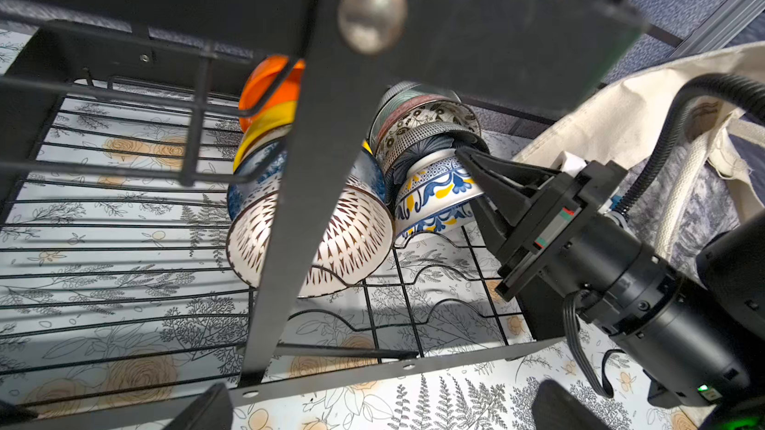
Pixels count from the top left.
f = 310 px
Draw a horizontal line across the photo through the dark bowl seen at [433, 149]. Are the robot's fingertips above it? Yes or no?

no

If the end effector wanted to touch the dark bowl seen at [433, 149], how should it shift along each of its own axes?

right by 4.6 cm, then up by 1.8 cm, then forward by 19.8 cm

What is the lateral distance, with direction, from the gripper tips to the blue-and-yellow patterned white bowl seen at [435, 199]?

right by 4.2 cm

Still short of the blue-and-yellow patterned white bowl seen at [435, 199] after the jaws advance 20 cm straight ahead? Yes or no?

no

